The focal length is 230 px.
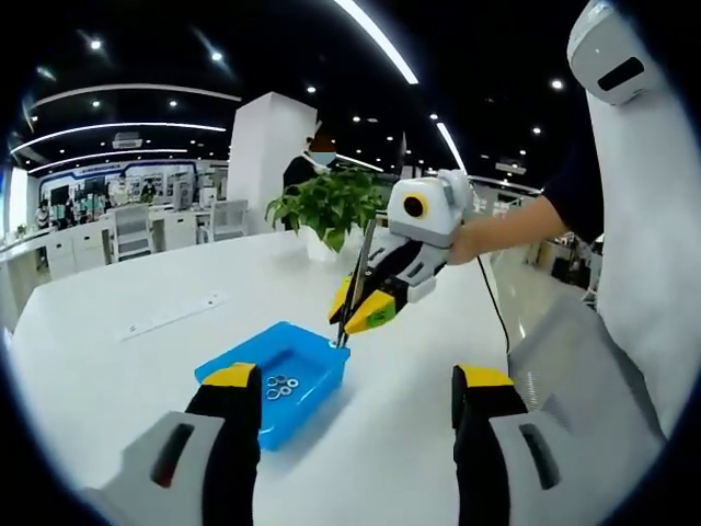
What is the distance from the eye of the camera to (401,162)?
6.619ft

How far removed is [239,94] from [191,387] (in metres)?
4.232

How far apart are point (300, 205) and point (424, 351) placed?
58.7cm

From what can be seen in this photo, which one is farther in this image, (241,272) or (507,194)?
(507,194)

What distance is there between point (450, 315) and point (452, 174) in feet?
1.265

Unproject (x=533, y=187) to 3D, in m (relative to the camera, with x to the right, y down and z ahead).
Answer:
(4.470, -1.902, 4.257)

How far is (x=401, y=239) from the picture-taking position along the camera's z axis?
0.259 meters

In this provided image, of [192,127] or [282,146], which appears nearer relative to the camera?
[282,146]

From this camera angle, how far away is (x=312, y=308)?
493 mm

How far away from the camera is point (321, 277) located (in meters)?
0.680

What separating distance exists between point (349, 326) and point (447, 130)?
15.600 feet

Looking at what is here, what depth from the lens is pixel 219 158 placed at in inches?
188.59

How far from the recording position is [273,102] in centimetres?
264.6

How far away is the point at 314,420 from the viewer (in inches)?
8.73

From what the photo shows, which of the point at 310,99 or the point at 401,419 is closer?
the point at 401,419

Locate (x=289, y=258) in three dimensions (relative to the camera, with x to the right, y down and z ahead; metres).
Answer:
(-0.244, -0.023, 0.846)

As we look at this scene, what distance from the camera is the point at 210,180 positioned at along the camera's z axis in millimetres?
4776
